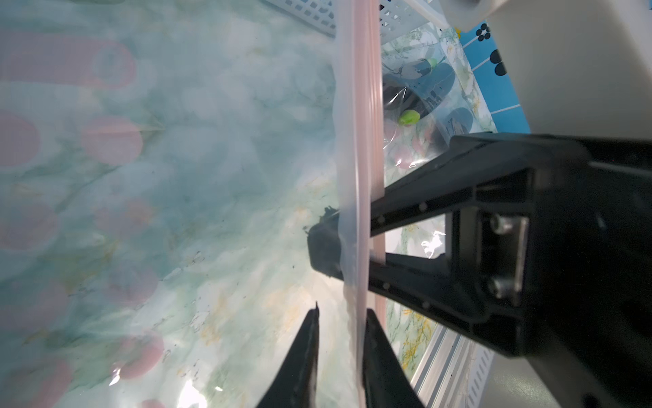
the spot at pixel 214,180 depth estimate:
0.185 metres
dist the spot at pixel 161,250 to the spot at pixel 100,298:
0.037 metres
nearest to cam (the spot at pixel 329,308|the spot at pixel 161,250):
the spot at pixel 161,250
nearer item, the spot at pixel 260,395 vs the spot at pixel 489,327:
the spot at pixel 489,327
spatial distance the spot at pixel 260,395 to the spot at pixel 303,127:
0.223 metres
